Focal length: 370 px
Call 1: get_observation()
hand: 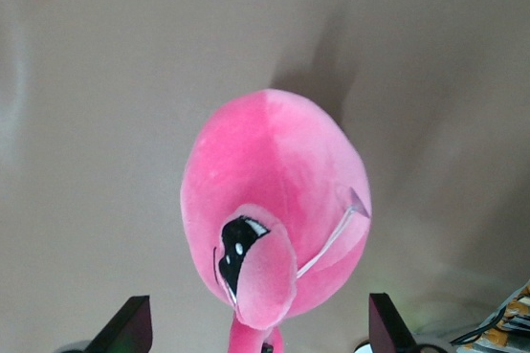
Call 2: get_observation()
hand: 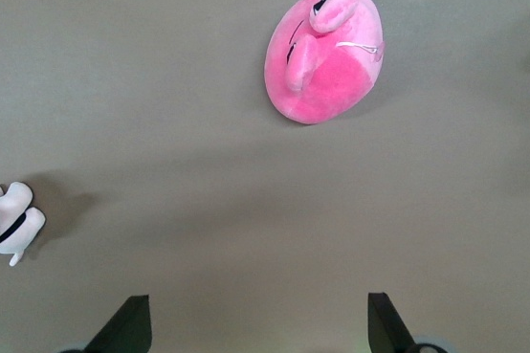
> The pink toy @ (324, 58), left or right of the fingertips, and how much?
Roughly 6.2 centimetres to the right for the pink toy @ (324, 58).
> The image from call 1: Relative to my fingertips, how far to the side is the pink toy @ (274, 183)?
Best guess: 0.5 centimetres to the right.
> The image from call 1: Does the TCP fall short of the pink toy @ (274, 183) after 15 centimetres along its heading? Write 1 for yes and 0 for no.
0
